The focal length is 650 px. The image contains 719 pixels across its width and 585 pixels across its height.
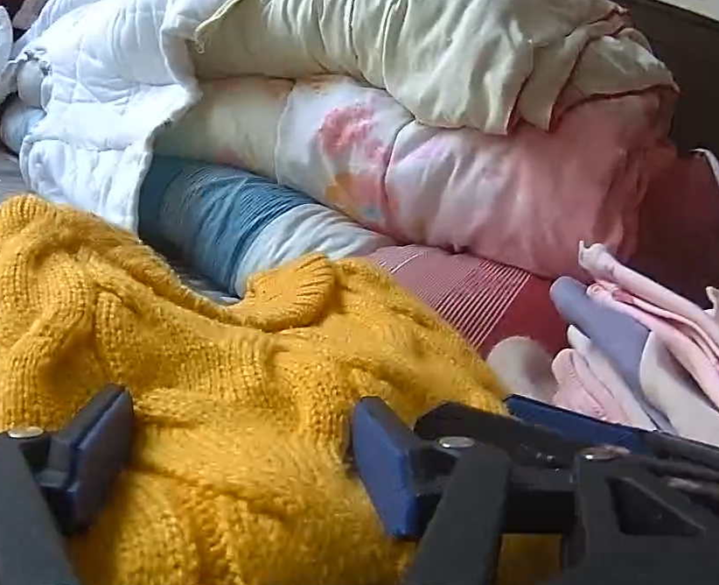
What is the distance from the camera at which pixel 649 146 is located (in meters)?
0.62

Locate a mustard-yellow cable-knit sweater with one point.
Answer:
[205, 328]

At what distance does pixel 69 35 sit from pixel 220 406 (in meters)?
0.84

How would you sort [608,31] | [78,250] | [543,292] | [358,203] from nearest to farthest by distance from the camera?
[78,250] < [543,292] < [358,203] < [608,31]

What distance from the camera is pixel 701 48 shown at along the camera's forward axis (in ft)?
2.97

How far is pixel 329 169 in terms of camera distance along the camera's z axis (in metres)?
0.60

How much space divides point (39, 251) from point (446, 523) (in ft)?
0.45

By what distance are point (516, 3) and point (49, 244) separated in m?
0.50

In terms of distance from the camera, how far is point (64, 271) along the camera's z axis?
0.16m

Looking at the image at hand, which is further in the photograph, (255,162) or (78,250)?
(255,162)

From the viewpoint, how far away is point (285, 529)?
0.358 ft

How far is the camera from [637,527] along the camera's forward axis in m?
0.09

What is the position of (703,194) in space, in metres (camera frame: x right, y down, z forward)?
(0.364, -0.095, 0.606)

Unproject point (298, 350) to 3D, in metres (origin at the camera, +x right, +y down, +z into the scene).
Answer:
(-0.016, 0.015, 0.170)

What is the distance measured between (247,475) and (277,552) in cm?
1.9

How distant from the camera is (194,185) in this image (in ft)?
2.12

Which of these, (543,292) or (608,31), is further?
(608,31)

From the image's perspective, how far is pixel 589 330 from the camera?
32.1 cm
